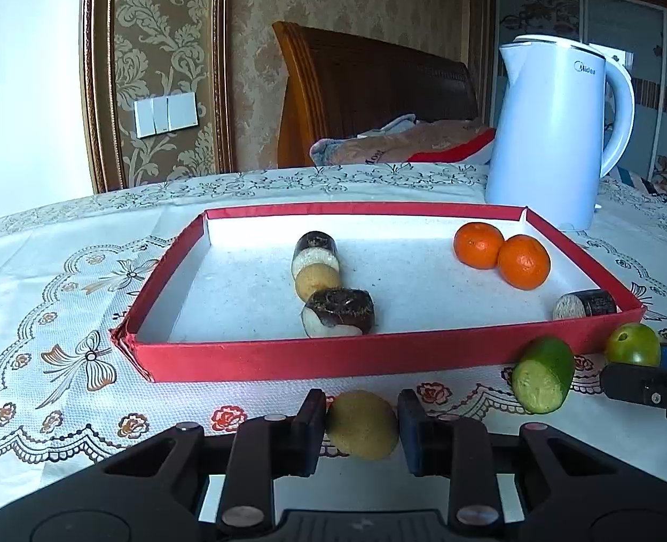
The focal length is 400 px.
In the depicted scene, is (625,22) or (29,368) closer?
(29,368)

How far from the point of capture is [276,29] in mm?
1106

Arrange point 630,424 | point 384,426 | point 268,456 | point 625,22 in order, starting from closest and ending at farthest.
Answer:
point 268,456
point 384,426
point 630,424
point 625,22

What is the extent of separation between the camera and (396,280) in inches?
11.99

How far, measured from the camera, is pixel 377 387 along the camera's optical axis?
0.20m

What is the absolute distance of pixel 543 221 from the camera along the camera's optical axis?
0.34 meters

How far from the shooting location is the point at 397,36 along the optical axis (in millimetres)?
1720

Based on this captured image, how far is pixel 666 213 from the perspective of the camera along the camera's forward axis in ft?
1.78

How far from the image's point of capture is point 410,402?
12.3cm

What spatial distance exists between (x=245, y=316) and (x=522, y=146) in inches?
14.52

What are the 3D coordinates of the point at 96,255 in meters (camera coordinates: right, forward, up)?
(-0.248, 0.366, 0.021)

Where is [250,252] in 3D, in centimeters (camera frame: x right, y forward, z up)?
(-7.4, 34.9, 1.7)

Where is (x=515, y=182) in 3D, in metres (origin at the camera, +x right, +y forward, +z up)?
(0.217, 0.440, 0.110)

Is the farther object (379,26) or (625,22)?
(625,22)

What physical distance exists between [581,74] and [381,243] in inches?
12.32

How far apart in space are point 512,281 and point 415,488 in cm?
19.1

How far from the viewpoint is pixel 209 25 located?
880 millimetres

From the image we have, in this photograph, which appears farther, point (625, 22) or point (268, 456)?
point (625, 22)

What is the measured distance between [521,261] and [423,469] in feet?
0.75

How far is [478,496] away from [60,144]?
949mm

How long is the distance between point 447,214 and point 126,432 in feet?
1.06

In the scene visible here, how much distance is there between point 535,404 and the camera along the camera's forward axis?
18.0cm

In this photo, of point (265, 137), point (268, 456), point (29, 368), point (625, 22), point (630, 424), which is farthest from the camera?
point (625, 22)
